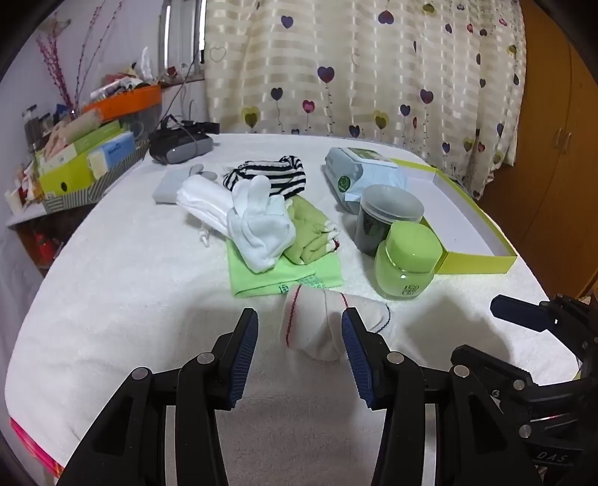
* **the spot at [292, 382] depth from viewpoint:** 0.143 m.
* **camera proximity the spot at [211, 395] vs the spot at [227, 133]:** The spot at [211, 395].
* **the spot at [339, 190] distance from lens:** 0.310 m.
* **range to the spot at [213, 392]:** 0.064 m.
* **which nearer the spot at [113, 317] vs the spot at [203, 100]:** The spot at [113, 317].
